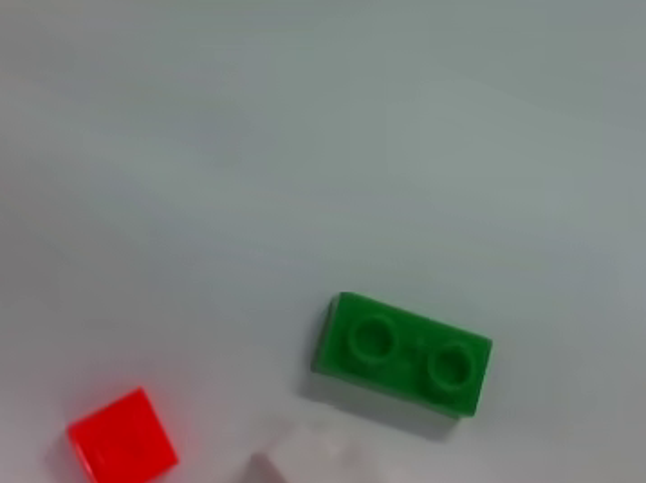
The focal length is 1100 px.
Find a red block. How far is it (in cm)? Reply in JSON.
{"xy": [123, 446], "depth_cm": 19.9}
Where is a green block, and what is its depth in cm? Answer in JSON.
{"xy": [399, 354], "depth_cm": 21.0}
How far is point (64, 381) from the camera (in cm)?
20.9
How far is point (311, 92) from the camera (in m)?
0.23
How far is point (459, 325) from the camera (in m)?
0.22
